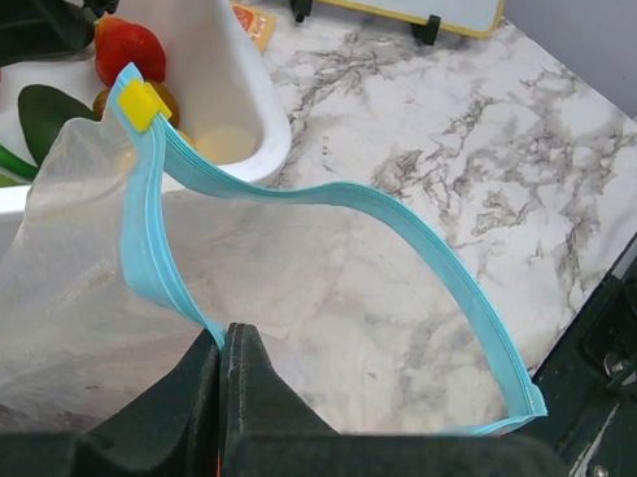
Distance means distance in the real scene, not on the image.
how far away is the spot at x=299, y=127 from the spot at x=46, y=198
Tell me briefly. Estimated: 374 millimeters.
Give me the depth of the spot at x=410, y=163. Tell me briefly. Estimated at 561 millimeters.
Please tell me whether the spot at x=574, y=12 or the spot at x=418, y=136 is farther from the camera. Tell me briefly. It's the spot at x=574, y=12.
